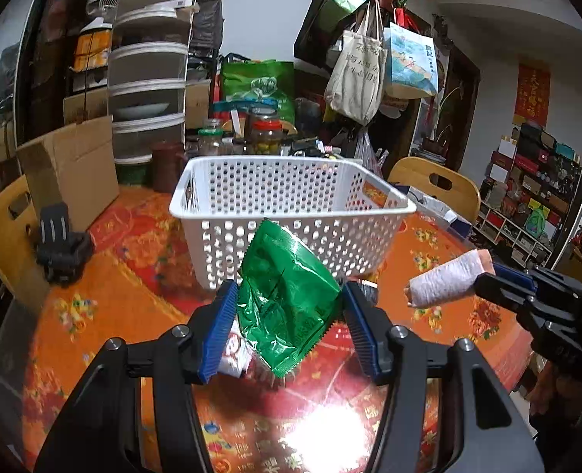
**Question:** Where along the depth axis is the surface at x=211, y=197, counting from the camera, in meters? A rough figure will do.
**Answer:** 0.41

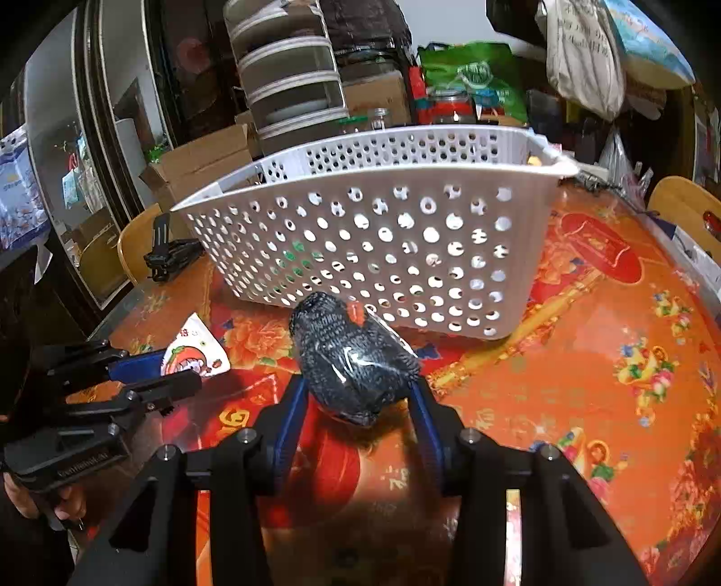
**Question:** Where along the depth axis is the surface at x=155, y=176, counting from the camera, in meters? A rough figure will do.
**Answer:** 0.37

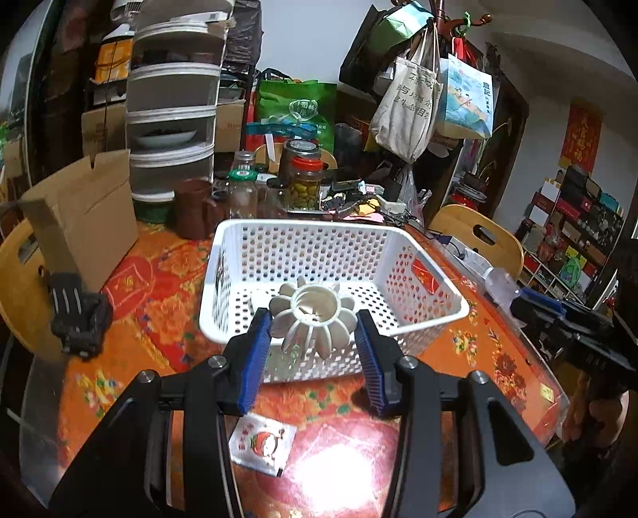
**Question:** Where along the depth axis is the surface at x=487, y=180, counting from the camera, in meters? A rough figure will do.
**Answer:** 1.83

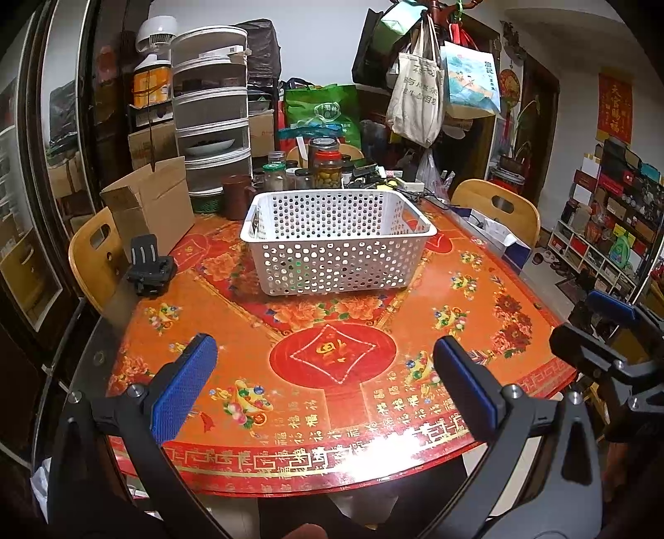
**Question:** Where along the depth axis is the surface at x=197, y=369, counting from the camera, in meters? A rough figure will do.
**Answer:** 0.09

